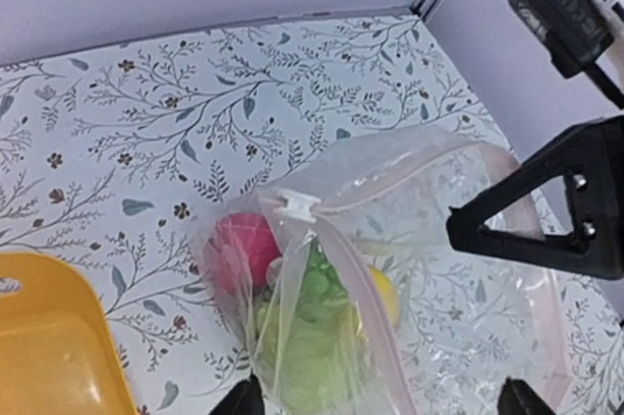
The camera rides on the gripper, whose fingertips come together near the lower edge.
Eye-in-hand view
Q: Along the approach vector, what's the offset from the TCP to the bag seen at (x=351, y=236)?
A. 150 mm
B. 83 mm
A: B
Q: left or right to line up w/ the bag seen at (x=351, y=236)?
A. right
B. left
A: B
